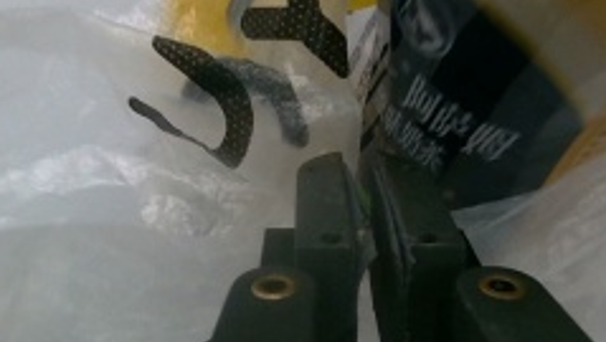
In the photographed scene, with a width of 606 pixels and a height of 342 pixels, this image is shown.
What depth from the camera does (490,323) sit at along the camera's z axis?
0.205ft

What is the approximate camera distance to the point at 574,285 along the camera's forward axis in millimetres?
165

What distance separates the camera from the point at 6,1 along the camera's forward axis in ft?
0.733

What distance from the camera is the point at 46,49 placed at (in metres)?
0.213

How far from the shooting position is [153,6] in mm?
228

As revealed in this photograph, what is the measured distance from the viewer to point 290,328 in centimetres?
6.3

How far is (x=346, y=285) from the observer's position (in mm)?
78

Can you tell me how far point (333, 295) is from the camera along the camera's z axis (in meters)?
0.078
